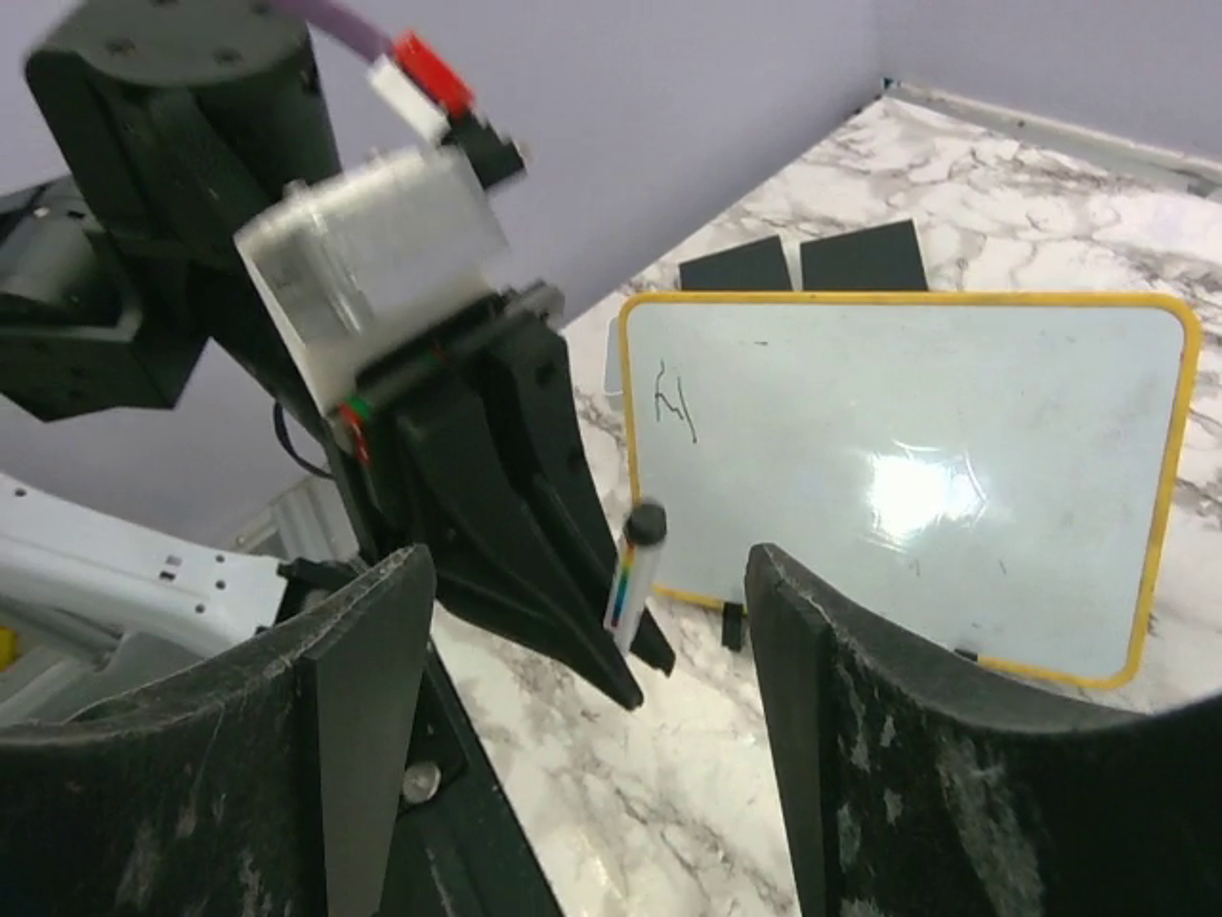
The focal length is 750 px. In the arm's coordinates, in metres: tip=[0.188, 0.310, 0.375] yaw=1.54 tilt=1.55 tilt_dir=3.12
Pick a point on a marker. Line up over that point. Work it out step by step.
Marker: pixel (642, 539)
Where the gripper would land: (829, 883)
Gap right in the image ≈ 0.005 m (measured parallel to the ground, though from here the point appears left of the landing spot)
Gap up in the image ≈ 0.017 m
Image right, in the arm's axes = (cos(yaw), sin(yaw)) = (cos(1.54), sin(1.54)) = (0.031, 1.000)
Image up, in the arm's axes = (-sin(yaw), cos(yaw)) = (-1.000, 0.031)
Move = gap right × image right + gap up × image up = 0.005 × (0.031, 1.000) + 0.017 × (-1.000, 0.031) = (-0.017, 0.006) m
Target = tip + move = (0.188, 0.310) + (-0.017, 0.006) = (0.171, 0.316) m
Length of the move = √((-0.017)² + 0.006²) = 0.018 m
Lined up before moving (within 0.02 m)? 0.018 < 0.02, so yes
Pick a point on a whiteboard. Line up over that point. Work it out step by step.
Whiteboard: pixel (961, 457)
Where the gripper would land: (829, 883)
Gap right in the image ≈ 0.118 m
Gap up in the image ≈ 0.173 m
Image right, in the arm's axes = (cos(yaw), sin(yaw)) = (cos(1.54), sin(1.54)) = (0.031, 1.000)
Image up, in the arm's axes = (-sin(yaw), cos(yaw)) = (-1.000, 0.031)
Move = gap right × image right + gap up × image up = 0.118 × (0.031, 1.000) + 0.173 × (-1.000, 0.031) = (-0.169, 0.123) m
Target = tip + move = (0.188, 0.310) + (-0.169, 0.123) = (0.019, 0.433) m
Length of the move = √((-0.169)² + 0.123²) = 0.209 m
Lined up before moving (within 0.02 m)? 0.209 ≥ 0.02, so no
